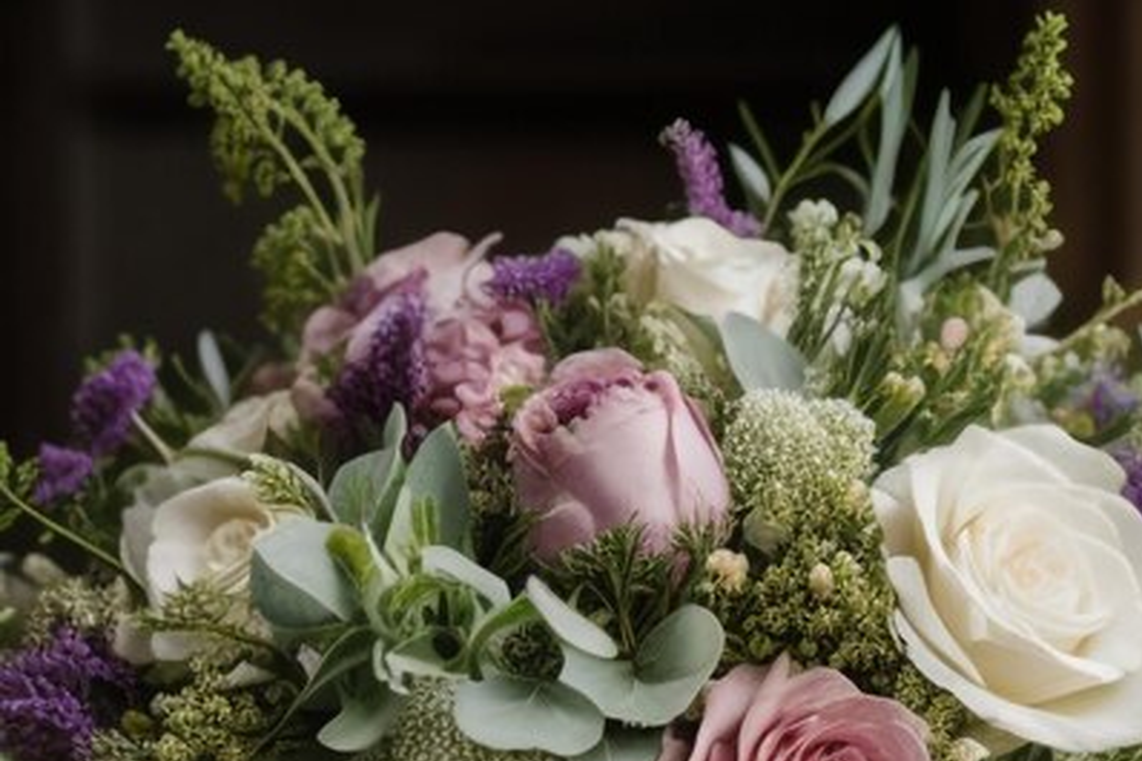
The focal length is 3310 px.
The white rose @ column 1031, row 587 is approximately 9.3 cm in width.
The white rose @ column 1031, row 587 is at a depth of 86.7 cm.
